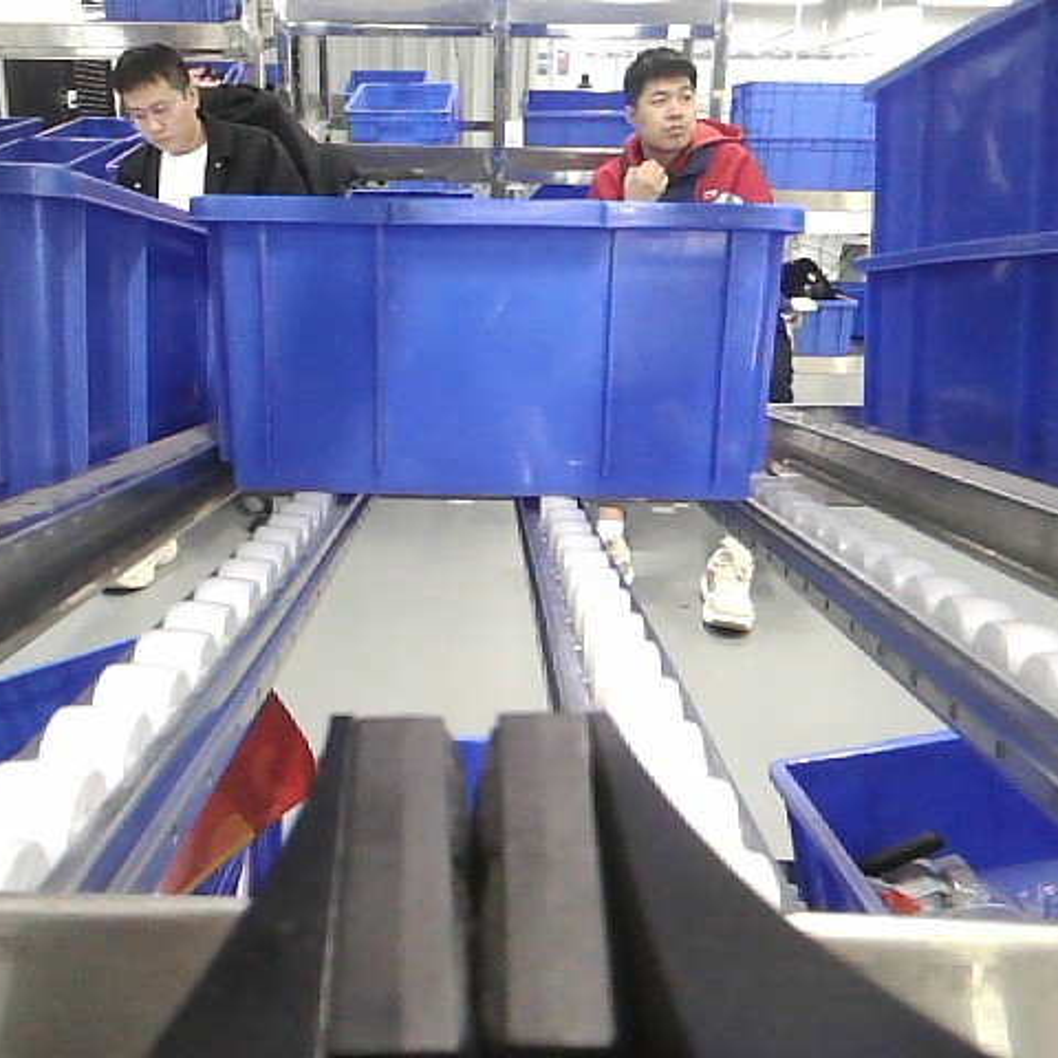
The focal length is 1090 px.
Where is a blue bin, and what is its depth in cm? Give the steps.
Location: (494, 347)
Edge pixels: (217, 344), (771, 350)
Size in the image = sqrt((771 - 217)**2 + (350 - 344)**2) = 554 px
Actual size ~ 32.9 cm
Distance = focal length * actual size / size in the image = 1090 * 32.9 / 554 = 64.7 cm
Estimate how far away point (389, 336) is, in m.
0.64
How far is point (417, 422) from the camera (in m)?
0.66
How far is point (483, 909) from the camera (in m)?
0.08
